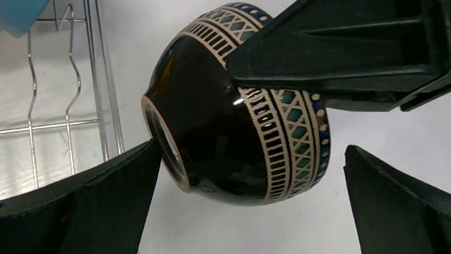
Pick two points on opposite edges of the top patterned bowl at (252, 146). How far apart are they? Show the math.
Physical size ≈ 9.7 cm
Edge pixels: (189, 24), (277, 201)
Apparent size = √((277 − 189)² + (201 − 24)²) = 198 px
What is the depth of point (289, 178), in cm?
14.8
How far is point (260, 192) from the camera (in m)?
0.15
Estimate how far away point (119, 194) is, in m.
0.11
